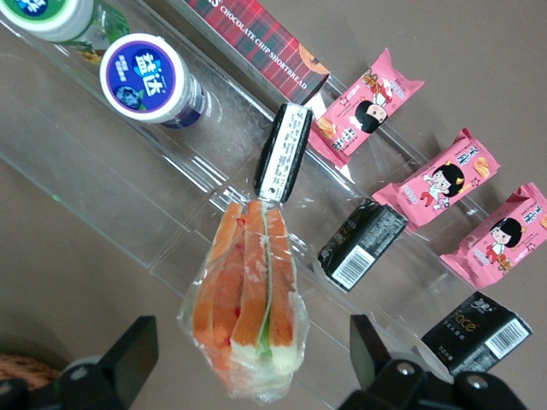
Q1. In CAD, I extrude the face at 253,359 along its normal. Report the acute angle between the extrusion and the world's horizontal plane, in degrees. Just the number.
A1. 50

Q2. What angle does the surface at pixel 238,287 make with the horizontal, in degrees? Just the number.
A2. 65

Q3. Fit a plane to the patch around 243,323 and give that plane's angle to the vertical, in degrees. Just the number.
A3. 32

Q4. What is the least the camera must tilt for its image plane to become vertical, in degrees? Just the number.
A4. 84

